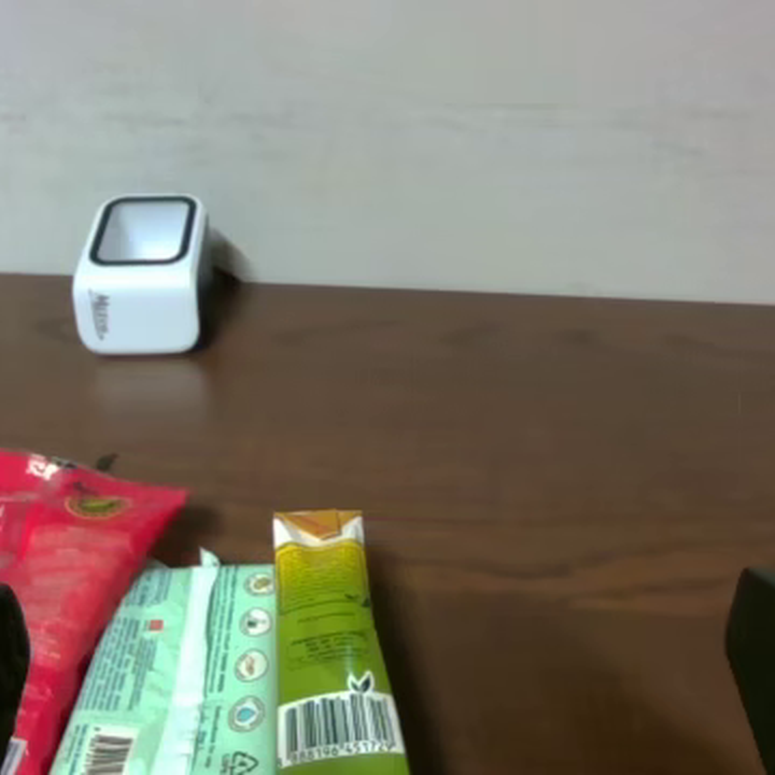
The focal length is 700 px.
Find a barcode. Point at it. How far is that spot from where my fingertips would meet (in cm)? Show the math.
Where the fingertips would meet: pixel (362, 641), depth: about 9.5 cm
Barcode: pixel (334, 724), depth: about 20.0 cm
Forward = object depth - fingertip depth = 20.0 - 9.5 = 10.5 cm
Right of the fingertips: about -0.8 cm
Down from the fingertips: about 6.3 cm
Total distance = sqrt(forward^2 + right^2 + down^2) = sqrt(10.5^2 + (-0.8)^2 + 6.3^2) = 12.3 cm
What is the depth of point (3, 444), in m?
0.420
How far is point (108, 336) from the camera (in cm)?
50.2
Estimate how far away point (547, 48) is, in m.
0.506
